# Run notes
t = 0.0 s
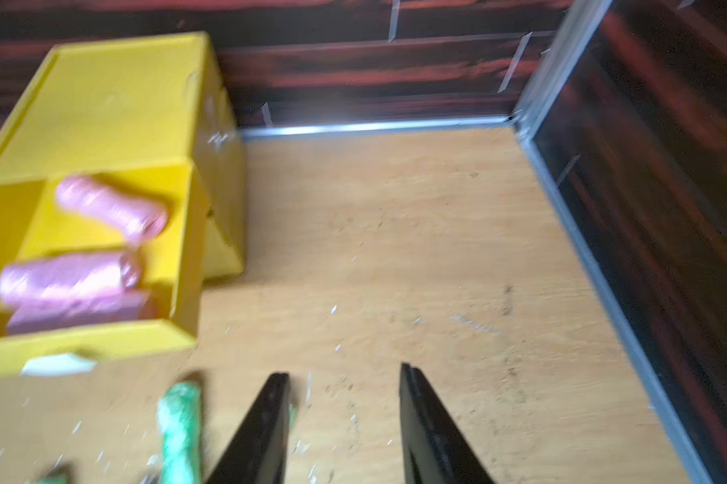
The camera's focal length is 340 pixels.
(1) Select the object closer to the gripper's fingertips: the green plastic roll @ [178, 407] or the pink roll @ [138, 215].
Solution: the pink roll
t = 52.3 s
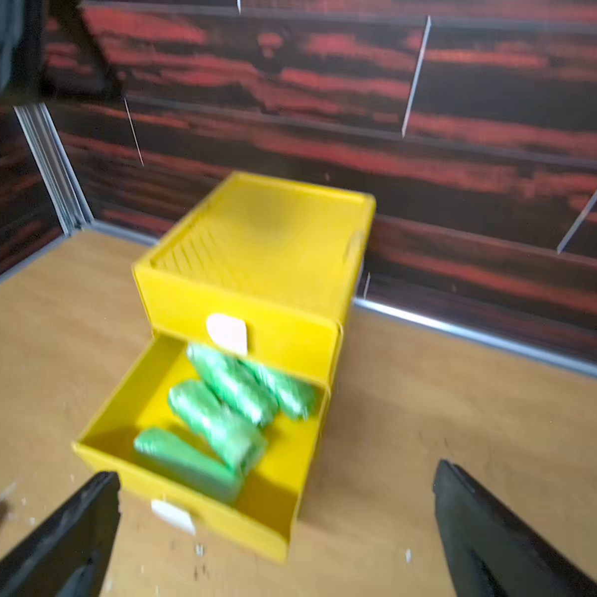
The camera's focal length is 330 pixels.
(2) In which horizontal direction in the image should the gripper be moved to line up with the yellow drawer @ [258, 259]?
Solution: left
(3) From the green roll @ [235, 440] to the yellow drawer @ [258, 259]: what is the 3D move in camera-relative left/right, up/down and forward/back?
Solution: 2.0 cm to the right / 14.9 cm up / 0.7 cm forward
